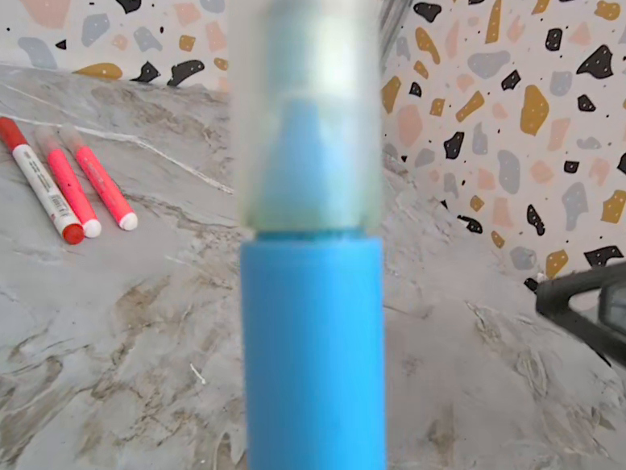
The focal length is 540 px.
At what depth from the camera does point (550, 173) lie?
2.442 feet

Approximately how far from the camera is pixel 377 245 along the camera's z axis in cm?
5.6

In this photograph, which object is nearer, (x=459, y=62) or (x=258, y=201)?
(x=258, y=201)

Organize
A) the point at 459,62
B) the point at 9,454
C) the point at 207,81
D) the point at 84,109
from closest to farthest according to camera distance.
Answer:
the point at 9,454 < the point at 84,109 < the point at 207,81 < the point at 459,62

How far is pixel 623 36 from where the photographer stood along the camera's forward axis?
676mm

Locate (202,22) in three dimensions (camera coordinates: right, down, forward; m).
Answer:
(-0.139, -0.249, 0.732)

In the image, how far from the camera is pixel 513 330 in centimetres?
59.8

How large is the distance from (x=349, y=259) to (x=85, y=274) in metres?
0.394

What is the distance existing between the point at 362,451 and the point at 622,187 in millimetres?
741

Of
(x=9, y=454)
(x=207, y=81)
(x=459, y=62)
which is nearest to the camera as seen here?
(x=9, y=454)

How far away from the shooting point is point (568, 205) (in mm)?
730

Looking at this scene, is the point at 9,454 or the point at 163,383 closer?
the point at 9,454

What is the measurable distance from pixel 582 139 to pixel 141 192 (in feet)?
1.819

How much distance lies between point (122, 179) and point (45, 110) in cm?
11.2

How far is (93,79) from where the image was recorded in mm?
641

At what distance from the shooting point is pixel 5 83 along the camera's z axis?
0.558 metres

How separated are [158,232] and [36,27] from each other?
29.9 cm

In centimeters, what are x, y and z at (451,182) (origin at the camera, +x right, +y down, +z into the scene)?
(21.9, -7.1, 85.5)

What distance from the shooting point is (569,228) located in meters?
0.729

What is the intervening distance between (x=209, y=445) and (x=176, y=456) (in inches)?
0.87

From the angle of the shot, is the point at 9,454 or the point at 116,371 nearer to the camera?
the point at 9,454

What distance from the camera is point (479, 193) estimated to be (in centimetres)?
82.1

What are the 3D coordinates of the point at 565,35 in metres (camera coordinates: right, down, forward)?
(0.333, -0.239, 0.725)
